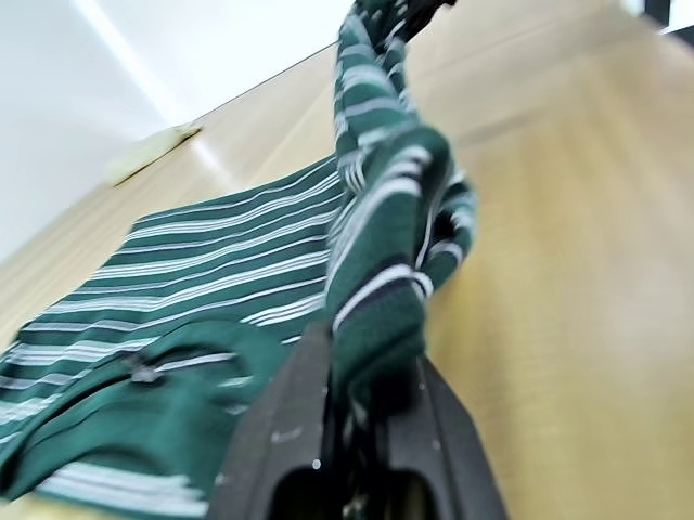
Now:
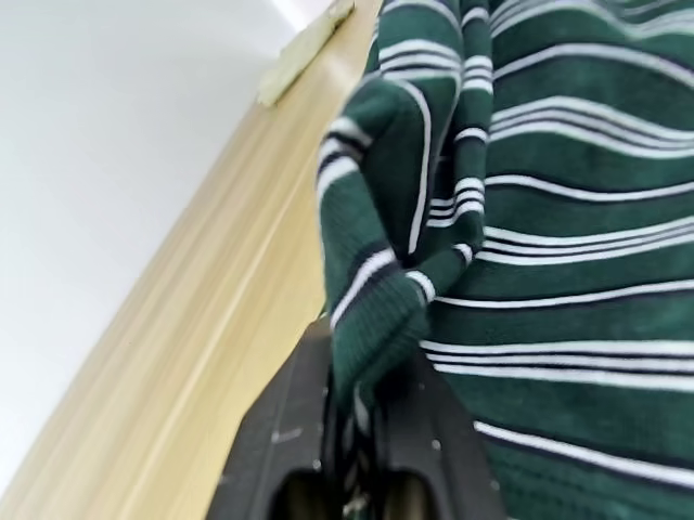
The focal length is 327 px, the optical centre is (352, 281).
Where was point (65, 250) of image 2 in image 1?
out of view
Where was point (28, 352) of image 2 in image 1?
out of view
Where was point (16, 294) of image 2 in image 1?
out of view
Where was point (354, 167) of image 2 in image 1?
moved
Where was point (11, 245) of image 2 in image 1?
out of view
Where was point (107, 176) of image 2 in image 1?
out of view
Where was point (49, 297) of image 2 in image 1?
out of view
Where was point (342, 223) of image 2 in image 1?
moved
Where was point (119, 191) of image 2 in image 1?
out of view
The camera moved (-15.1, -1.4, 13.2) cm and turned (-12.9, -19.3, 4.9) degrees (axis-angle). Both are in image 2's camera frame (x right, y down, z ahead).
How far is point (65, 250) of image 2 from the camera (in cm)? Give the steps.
Match in image 1: out of view, so can't triangulate
Depth ≈ 45.1 cm
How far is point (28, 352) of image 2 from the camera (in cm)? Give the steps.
Match in image 1: out of view, so can't triangulate
Depth ≈ 42.1 cm
